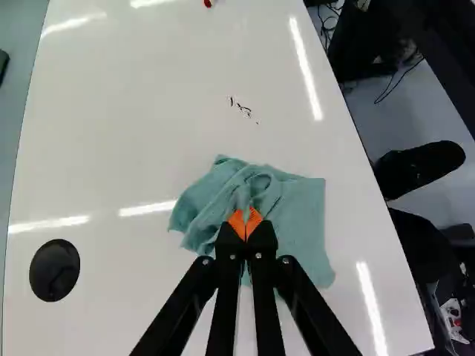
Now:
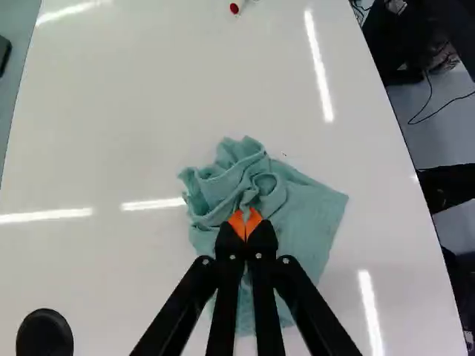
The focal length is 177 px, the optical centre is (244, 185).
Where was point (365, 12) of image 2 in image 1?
[338, 12]
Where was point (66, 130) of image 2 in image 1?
[74, 102]
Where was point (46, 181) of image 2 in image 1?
[58, 141]
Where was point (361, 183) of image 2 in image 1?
[310, 127]
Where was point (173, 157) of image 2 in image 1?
[162, 117]
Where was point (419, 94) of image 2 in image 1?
[394, 85]
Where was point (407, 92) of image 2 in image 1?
[382, 83]
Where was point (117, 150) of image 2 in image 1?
[116, 114]
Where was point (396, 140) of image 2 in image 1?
[338, 95]
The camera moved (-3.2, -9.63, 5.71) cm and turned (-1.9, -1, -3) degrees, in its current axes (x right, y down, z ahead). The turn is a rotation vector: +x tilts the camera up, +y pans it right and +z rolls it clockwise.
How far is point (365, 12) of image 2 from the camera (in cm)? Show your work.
In image 1: (338, 12)
Lens distortion: too large to triangulate
Depth by eye ≈ 122.5 cm
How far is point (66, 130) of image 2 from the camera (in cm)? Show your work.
In image 1: (74, 102)
Lens distortion: too large to triangulate
Depth by eye ≈ 25.8 cm
